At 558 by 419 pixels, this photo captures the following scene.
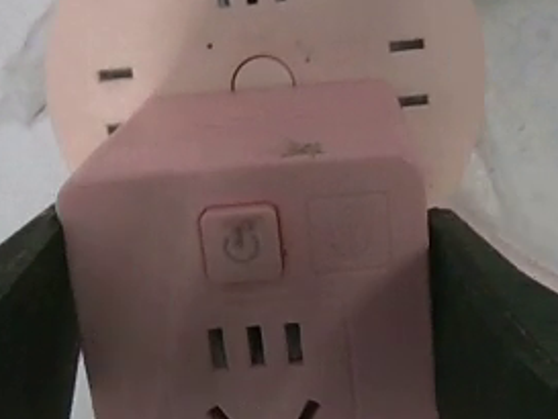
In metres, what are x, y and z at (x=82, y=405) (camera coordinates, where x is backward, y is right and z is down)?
(-0.245, -0.058, 0.058)

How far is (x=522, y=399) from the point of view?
85 millimetres

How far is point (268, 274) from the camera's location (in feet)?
0.422

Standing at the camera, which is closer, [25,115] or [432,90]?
[432,90]

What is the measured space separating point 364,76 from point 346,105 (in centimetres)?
2.5

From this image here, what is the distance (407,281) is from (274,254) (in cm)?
2.2

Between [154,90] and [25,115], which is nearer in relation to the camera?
[154,90]

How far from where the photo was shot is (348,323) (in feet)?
0.431

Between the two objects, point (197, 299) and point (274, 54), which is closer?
point (197, 299)

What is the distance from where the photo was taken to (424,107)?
17.9cm

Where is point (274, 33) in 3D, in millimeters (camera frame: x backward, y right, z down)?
(-175, -1, -39)

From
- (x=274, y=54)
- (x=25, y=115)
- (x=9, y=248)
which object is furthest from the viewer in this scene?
(x=25, y=115)

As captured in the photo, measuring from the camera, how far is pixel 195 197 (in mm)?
126

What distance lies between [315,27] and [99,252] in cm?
7.4

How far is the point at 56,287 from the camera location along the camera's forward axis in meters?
0.124

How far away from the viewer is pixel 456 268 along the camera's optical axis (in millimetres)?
116

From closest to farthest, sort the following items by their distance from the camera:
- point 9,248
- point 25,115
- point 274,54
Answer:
point 9,248
point 274,54
point 25,115

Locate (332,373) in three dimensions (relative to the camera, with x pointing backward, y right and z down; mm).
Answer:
(-134, 9, 26)

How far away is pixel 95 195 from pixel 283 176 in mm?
30

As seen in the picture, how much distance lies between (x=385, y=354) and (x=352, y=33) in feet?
0.245

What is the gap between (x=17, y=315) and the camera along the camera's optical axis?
0.353 feet

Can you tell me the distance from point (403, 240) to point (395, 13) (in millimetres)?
66

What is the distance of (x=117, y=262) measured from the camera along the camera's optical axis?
0.428 feet
